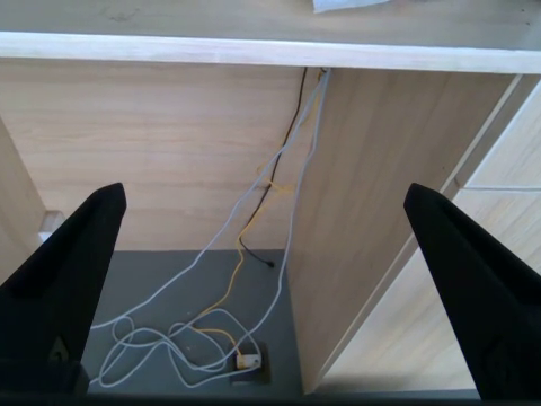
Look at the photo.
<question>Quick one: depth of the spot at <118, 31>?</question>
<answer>roughly 0.242 m</answer>
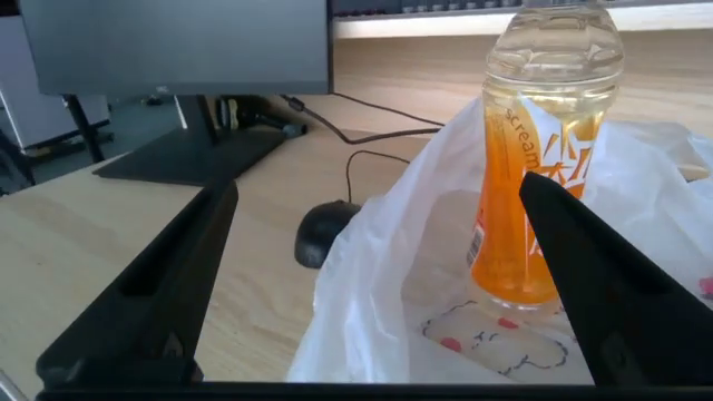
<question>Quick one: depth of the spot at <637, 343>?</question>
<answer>roughly 0.071 m</answer>
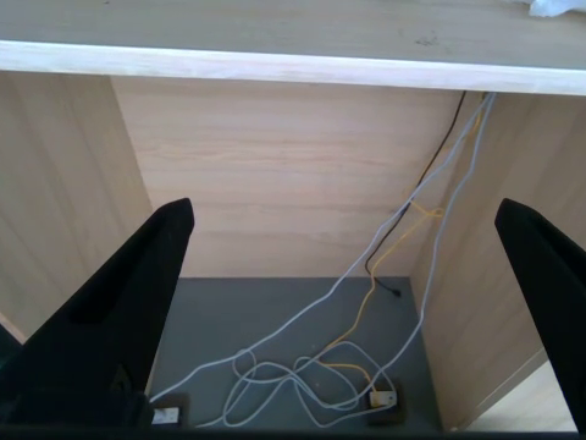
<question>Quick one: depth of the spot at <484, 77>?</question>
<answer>roughly 0.242 m</answer>
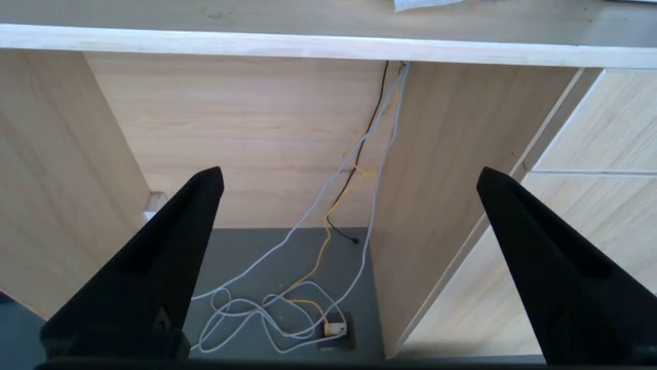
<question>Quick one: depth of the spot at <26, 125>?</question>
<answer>roughly 0.619 m</answer>
